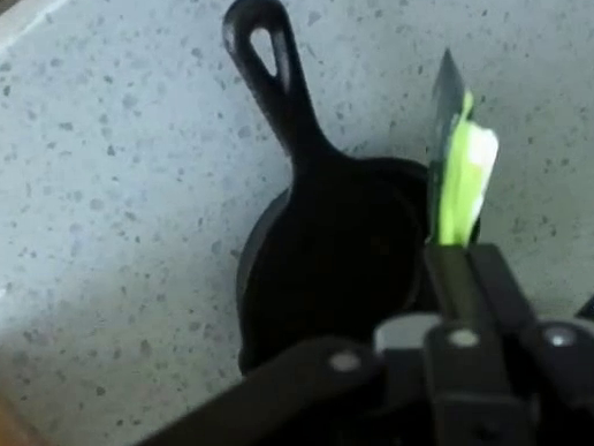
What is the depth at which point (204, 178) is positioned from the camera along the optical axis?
0.884 ft

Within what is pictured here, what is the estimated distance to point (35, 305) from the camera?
25.5 cm

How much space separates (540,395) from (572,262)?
262 mm

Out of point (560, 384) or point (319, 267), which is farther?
point (319, 267)

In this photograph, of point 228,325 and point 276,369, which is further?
point 228,325

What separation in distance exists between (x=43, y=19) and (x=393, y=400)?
0.16 m

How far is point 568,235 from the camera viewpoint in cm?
35.9

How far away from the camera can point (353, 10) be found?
278mm

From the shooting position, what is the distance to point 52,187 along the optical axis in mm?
247

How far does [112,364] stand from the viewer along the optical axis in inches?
10.75

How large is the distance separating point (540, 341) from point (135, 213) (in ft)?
0.53

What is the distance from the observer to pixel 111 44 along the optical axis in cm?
24.3

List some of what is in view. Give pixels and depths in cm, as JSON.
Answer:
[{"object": "sachet", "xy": [466, 180], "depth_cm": 17.5}, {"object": "spoon", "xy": [330, 244], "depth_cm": 27.8}]

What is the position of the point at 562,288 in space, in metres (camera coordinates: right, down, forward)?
(0.115, 0.029, 0.367)

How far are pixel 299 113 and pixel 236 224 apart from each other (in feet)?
0.16

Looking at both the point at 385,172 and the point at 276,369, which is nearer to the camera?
the point at 276,369

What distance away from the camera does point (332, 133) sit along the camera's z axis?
0.29m

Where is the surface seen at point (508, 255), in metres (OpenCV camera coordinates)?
(0.086, 0.013, 0.345)
